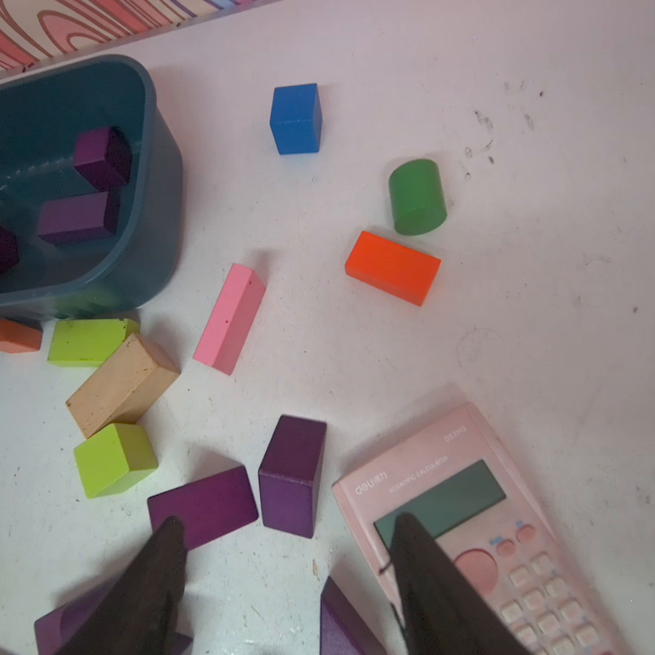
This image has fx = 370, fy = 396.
Determine whether the pink calculator at pixel (517,538) lies to the right or left of the gripper in image coordinates.
right
Is the purple bar at pixel (203,505) on the right-hand or left-hand side of the pink calculator at pixel (517,538) in this picture?
left
Should the gripper move up or down in the image if it needs to get closer to the pink calculator at pixel (517,538)?
down
